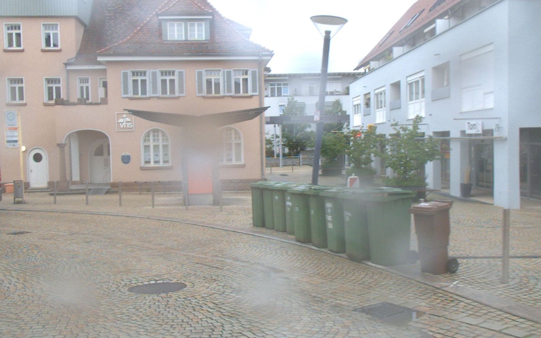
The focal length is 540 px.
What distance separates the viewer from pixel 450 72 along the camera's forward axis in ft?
92.1

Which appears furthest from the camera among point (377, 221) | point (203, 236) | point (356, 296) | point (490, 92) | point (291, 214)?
point (490, 92)

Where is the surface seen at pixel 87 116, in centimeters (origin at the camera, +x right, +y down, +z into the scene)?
(-989, -271, 2926)

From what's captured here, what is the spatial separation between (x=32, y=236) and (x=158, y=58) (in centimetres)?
1651

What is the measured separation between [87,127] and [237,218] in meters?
16.5

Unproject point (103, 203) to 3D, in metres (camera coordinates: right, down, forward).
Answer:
(-7.06, 1.40, 22.90)

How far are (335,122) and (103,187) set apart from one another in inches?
1739

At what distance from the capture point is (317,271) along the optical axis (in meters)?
8.43

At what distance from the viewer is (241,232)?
12.7 metres

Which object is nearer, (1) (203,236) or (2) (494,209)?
(1) (203,236)

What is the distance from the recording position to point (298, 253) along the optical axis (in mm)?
9957

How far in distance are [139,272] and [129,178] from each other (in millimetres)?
21429

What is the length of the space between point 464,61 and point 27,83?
24.1 metres

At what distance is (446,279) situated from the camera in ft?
23.7

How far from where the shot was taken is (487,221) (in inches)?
581

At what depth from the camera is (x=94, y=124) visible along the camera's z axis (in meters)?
29.4

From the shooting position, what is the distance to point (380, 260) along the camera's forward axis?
8.19 metres

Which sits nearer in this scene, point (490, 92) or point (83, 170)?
point (490, 92)

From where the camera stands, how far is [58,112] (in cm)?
2907

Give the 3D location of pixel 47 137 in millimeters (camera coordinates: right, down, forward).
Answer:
(-13166, -1795, 31982)

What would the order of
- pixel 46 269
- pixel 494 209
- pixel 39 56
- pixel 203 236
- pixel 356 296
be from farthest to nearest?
pixel 39 56
pixel 494 209
pixel 203 236
pixel 46 269
pixel 356 296

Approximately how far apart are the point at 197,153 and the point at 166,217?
3.84 meters
